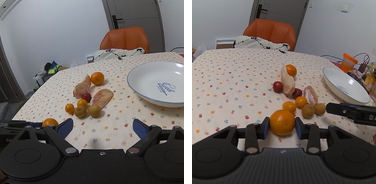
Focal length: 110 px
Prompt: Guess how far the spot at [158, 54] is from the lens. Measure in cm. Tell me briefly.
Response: Roughly 45.7 cm.

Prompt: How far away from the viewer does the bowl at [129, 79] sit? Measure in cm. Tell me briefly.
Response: About 24.5 cm from the camera.

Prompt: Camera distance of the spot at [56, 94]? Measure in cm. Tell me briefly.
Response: Around 37.9 cm.

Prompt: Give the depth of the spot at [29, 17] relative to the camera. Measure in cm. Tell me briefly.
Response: Depth: 151.9 cm.

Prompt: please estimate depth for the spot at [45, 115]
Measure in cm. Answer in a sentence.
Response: It's roughly 29.0 cm from the lens.

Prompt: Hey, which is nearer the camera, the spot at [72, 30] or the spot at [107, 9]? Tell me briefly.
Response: The spot at [107, 9], by the look of it.

